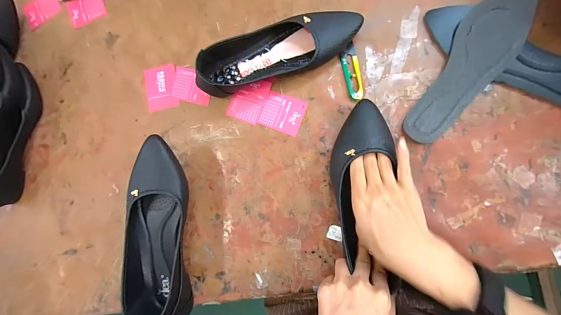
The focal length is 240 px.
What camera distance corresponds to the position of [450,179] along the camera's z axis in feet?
1.091

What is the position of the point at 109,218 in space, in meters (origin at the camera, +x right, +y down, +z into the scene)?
(-0.298, 0.107, 0.420)

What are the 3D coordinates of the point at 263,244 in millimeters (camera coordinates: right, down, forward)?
(-25, 132, 366)

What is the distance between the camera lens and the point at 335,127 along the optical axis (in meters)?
0.362

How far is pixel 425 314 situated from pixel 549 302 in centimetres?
72.9

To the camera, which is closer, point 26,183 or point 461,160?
point 461,160

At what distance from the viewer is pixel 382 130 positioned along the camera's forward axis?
0.321m

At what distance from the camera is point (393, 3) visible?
0.363m

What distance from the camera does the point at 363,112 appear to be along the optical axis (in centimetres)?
32.7

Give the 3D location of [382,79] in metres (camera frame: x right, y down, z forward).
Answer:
(0.152, -0.117, 0.357)

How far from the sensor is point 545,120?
31.6cm

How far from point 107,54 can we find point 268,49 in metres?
0.295

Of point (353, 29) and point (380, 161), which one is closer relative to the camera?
point (380, 161)

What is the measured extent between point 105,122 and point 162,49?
0.164 m

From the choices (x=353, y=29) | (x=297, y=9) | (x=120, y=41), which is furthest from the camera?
(x=120, y=41)

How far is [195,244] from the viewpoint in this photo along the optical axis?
384mm

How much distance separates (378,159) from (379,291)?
0.502 feet

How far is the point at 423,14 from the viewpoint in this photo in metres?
0.354

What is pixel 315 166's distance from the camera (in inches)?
14.33

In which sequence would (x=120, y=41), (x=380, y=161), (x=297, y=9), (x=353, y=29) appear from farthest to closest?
(x=120, y=41), (x=297, y=9), (x=353, y=29), (x=380, y=161)

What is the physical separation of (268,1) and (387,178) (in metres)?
0.335

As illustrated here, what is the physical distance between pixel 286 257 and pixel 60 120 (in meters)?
0.472

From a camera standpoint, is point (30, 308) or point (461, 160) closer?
point (461, 160)
